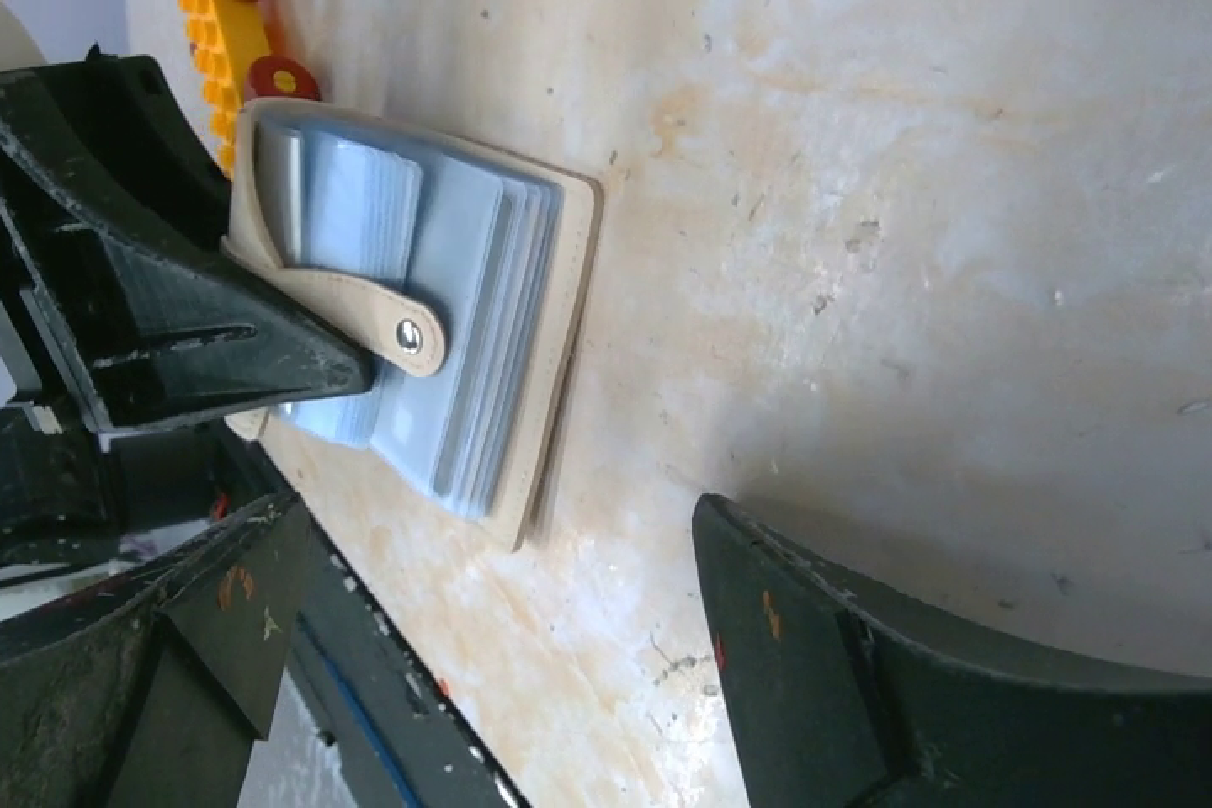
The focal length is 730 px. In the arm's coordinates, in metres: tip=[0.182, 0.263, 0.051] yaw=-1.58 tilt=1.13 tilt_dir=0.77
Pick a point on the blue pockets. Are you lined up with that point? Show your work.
Blue pockets: at (473, 287)
Where the gripper would land if lowered straight down: (637, 480)
Gap right in the picture ≈ -0.037 m
Gap up in the picture ≈ 0.044 m
Picture right, in the arm's axes = (cos(yaw), sin(yaw)) = (cos(-1.58), sin(-1.58)) = (-0.009, -1.000)
Picture up, in the arm's axes = (-sin(yaw), cos(yaw)) = (1.000, -0.009)
Move = gap right · picture right + gap up · picture up = -0.037 · (-0.009, -1.000) + 0.044 · (1.000, -0.009) = (0.044, 0.037) m
Target = tip + move = (0.182, 0.263) + (0.044, 0.037) = (0.226, 0.300) m
Length of the move = √(0.044² + 0.037²) = 0.057 m
Lined up (within 0.02 m)? 0.057 ≥ 0.02, so no
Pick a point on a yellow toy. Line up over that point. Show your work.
Yellow toy: at (229, 69)
Where the gripper would land if lowered straight down: (637, 480)
Gap right in the picture ≈ -0.196 m
Gap up in the picture ≈ 0.128 m
Picture right, in the arm's axes = (cos(yaw), sin(yaw)) = (cos(-1.58), sin(-1.58)) = (-0.009, -1.000)
Picture up, in the arm's axes = (-sin(yaw), cos(yaw)) = (1.000, -0.009)
Move = gap right · picture right + gap up · picture up = -0.196 · (-0.009, -1.000) + 0.128 · (1.000, -0.009) = (0.130, 0.195) m
Target = tip + move = (0.182, 0.263) + (0.130, 0.195) = (0.312, 0.458) m
Length of the move = √(0.130² + 0.195²) = 0.234 m
Lined up to begin with (within 0.02 m)? 0.234 ≥ 0.02, so no
